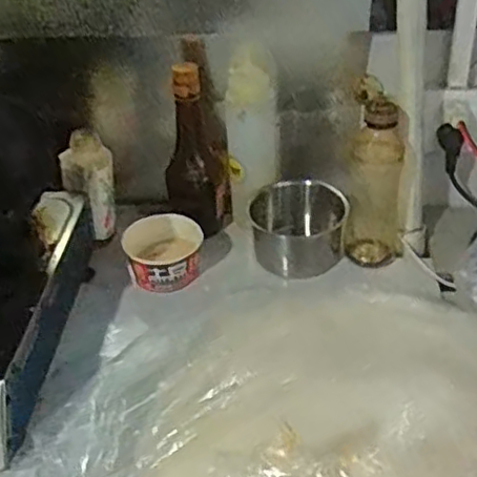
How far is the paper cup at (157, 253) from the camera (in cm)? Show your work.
Endpoints: (120, 242), (203, 242)
Actual size ≈ 10.7 cm
Apparent size = 203 − 120 = 83 px
Focal length ≈ 690 px
Distance from the camera = focal length × actual size / apparent size = 690 × 10.7 / 83 = 89.0 cm
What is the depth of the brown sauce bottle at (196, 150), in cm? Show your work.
Endpoints: (193, 63), (205, 237)
Actual size ≈ 23.2 cm
Apparent size = √((205 − 193)² + (237 − 63)²) = 174 px
Distance from the camera = focal length × actual size / apparent size = 690 × 23.2 / 174 = 92.0 cm
